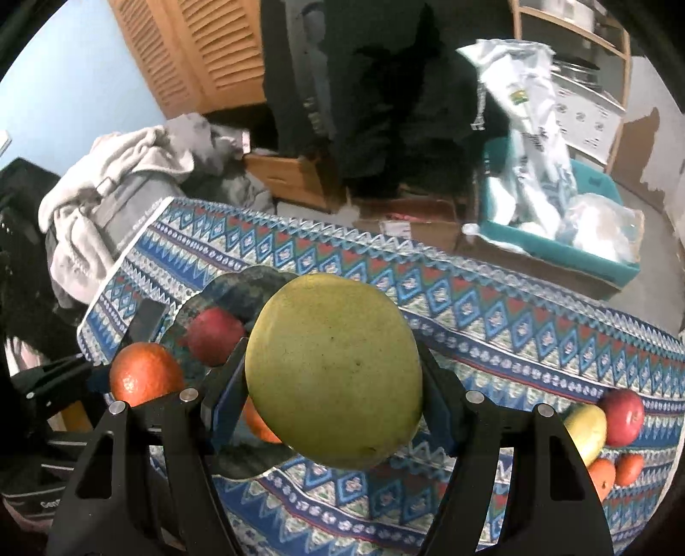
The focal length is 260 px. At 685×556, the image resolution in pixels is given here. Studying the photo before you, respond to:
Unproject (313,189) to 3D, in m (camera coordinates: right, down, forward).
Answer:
(-0.059, -0.279, 0.815)

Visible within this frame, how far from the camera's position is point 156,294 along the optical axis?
392mm

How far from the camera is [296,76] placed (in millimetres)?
408

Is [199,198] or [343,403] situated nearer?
[343,403]

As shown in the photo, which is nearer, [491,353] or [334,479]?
[334,479]

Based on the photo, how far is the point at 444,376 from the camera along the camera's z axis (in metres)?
0.084

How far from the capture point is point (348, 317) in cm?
9.1

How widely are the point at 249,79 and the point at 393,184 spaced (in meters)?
0.522

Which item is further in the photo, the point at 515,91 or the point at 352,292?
the point at 515,91

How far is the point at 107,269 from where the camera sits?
42.6 cm

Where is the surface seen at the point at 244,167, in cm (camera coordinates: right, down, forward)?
(-32.0, -40.6, 88.1)

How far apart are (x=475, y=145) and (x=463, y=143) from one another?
2.7 centimetres

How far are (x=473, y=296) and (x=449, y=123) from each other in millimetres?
344

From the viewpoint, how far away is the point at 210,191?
77.3 centimetres

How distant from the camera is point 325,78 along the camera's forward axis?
373mm

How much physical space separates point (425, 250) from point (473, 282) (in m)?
0.067

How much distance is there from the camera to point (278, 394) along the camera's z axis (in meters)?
0.083

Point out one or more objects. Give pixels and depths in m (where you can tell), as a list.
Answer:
- yellow fruit (587, 430)
- teal bin (556, 252): 0.299 m
- red apple (623, 417)
- big yellow-green mango (336, 370): 0.082 m
